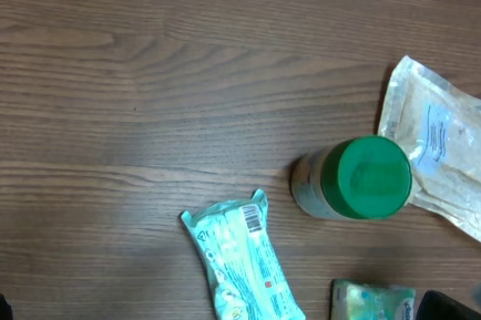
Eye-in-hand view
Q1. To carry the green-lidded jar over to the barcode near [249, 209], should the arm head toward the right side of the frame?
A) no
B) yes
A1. A)

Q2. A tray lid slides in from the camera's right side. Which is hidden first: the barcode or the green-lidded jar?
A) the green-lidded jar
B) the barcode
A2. A)

